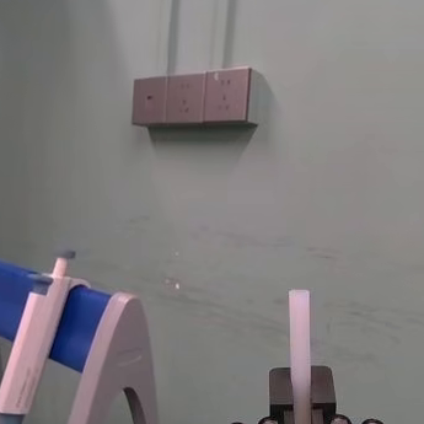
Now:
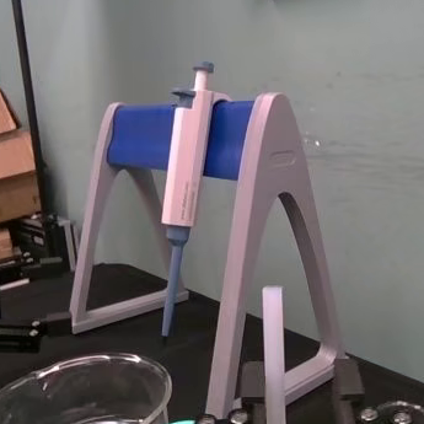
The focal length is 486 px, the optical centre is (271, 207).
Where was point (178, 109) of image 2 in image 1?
[32, 295]
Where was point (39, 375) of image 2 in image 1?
out of view
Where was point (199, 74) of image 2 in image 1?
[60, 260]
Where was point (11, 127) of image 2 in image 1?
out of view
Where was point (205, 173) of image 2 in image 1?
[51, 357]
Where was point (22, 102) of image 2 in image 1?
out of view
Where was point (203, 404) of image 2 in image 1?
out of view
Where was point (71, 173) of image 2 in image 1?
out of view
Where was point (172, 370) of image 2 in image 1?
out of view
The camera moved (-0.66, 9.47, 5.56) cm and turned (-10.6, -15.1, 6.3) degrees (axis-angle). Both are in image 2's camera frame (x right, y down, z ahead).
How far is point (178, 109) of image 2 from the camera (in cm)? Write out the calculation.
Same point in image 1: (32, 295)
Lens distortion: small
With the camera's turn undone = (32, 295) rotated by (10.6, 15.1, -6.3) degrees = (184, 217)
Disparity in y = 217 - 109 = 108 px
Pixels from centre = 217 - 207 = 10 px
Depth = (focal length · move down - pixels from centre · move ahead) / disparity = (486 · 9.47 - 10 · 5.56) / 108 = (4602.42 - 55.6) / 108 = 4546.82 / 108 = 42.1 cm
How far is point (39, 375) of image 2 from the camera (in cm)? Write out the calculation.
Same point in image 1: out of view, so can't triangulate
Depth ≈ 27.9 cm
